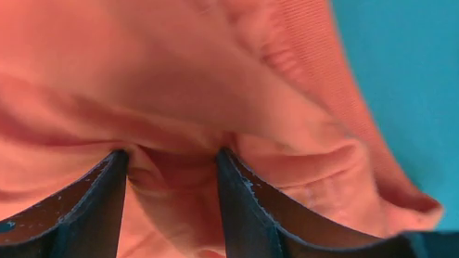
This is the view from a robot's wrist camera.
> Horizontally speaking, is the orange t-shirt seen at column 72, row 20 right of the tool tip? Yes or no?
no
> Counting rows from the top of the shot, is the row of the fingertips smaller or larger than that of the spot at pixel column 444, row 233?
smaller
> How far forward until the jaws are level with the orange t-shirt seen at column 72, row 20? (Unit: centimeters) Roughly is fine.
2
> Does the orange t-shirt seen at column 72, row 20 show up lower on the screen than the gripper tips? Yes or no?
no
